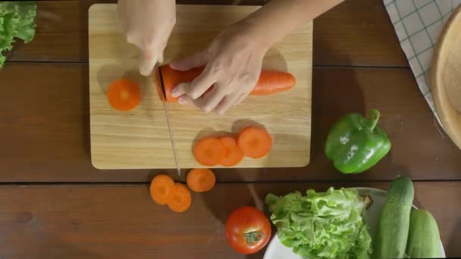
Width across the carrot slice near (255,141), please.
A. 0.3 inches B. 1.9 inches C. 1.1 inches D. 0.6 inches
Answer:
B.
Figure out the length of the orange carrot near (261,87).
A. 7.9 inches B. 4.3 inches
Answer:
A.
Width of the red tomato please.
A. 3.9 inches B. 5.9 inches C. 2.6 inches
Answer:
C.
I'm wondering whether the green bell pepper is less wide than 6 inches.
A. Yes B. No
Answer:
A.
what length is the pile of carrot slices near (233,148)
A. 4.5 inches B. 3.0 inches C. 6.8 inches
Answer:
A.
